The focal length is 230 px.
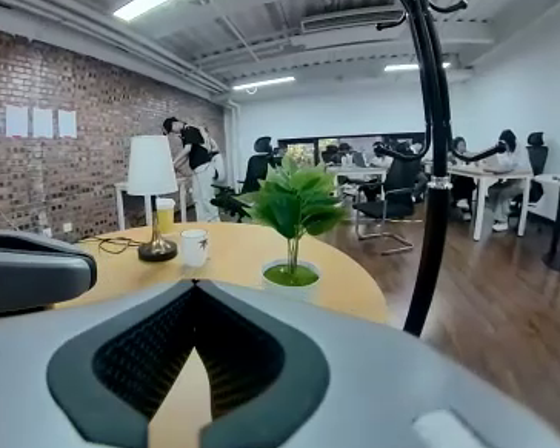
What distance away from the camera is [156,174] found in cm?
57.1

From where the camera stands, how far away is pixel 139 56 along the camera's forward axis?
2427 millimetres

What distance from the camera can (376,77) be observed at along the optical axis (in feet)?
15.023

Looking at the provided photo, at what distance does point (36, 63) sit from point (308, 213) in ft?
9.230

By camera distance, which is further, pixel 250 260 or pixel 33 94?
pixel 33 94

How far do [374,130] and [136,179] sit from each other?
18.244 ft

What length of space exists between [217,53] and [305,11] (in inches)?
69.41

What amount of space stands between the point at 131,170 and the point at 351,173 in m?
3.471

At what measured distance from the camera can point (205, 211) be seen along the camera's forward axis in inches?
116.81

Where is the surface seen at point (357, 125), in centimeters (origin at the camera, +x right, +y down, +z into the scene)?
(182.5, -207.8, 512.4)

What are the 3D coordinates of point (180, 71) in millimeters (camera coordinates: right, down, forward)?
(-1524, -2532, 3124)

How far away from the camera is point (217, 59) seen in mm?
3394

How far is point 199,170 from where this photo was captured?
2757 millimetres

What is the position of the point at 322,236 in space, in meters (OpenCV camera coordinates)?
(0.539, 0.160, 3.186)

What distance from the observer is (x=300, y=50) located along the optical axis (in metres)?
3.245

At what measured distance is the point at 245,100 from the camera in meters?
5.159

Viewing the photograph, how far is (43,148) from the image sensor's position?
4.688 feet

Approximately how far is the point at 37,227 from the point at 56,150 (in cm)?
84.1

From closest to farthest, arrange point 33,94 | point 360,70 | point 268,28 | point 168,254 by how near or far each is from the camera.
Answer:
1. point 168,254
2. point 33,94
3. point 268,28
4. point 360,70

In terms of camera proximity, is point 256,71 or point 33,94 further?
point 256,71

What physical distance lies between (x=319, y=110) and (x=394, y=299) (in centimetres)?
443.9

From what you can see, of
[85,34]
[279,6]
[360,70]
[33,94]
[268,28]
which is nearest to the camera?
[33,94]

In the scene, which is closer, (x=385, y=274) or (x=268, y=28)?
(x=385, y=274)
